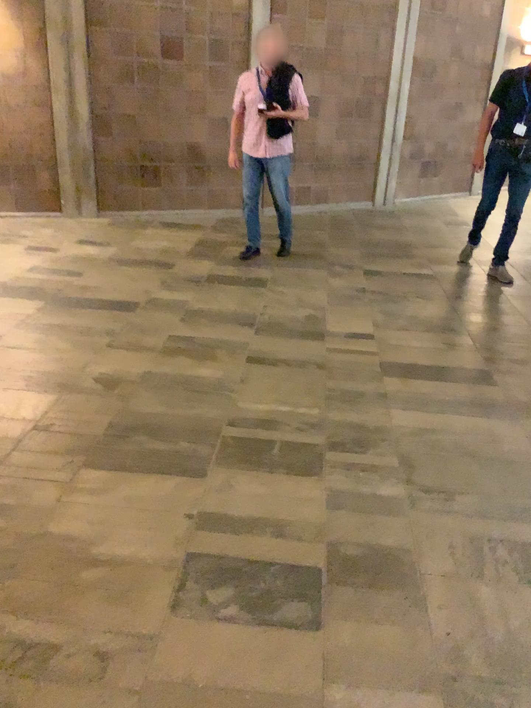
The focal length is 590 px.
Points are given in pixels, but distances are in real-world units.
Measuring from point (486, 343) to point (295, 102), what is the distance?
2.49 m

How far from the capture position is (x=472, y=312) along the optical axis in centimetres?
418

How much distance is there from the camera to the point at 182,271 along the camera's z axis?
4.75 meters

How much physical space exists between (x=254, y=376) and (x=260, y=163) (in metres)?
2.52

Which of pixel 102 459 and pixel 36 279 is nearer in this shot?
pixel 102 459

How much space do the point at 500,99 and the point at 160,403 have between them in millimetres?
3707

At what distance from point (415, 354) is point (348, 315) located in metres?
0.67

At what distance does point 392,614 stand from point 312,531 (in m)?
0.40

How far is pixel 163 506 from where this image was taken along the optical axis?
6.98 feet

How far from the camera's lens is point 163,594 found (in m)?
1.76

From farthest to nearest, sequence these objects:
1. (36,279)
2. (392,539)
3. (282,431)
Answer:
(36,279) > (282,431) > (392,539)

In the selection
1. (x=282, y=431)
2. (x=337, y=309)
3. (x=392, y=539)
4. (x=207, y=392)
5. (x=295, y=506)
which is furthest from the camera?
(x=337, y=309)

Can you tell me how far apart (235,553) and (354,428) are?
0.95 m

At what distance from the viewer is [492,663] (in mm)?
1588

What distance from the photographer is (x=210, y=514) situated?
6.90ft

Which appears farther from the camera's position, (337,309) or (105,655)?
(337,309)

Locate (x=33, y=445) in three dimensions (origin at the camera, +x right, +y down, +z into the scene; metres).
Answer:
(-0.96, 0.41, 2.45)

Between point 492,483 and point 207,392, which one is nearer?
point 492,483

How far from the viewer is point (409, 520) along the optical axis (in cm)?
212

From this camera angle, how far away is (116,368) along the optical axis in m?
3.14

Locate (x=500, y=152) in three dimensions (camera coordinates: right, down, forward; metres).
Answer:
(1.89, -1.55, 4.72)

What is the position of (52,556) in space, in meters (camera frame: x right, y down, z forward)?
(-0.68, 0.67, 1.88)

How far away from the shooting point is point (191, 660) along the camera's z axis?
156 cm
